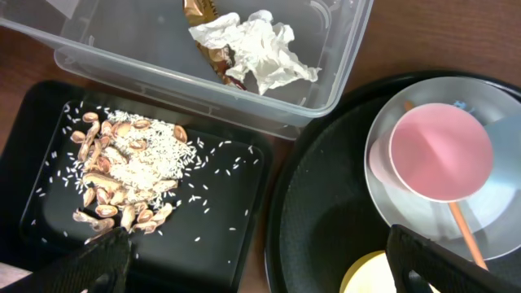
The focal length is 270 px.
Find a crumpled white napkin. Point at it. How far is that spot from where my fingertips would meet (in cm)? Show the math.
Where the fingertips would meet: pixel (258, 240), depth: about 9.5 cm
Crumpled white napkin: pixel (260, 53), depth: about 27.0 cm
Forward = object depth - fingertip depth = 27.0 - 9.5 = 17.5 cm
Right of the fingertips: about 0.1 cm
Down from the fingertips: about -13.0 cm
Straight-line distance = sqrt(forward^2 + right^2 + down^2) = sqrt(17.5^2 + 0.1^2 + (-13.0)^2) = 21.8 cm
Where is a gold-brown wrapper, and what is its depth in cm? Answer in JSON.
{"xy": [216, 58], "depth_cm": 28.6}
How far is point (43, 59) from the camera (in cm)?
33.1
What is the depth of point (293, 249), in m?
0.281
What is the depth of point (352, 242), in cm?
28.0
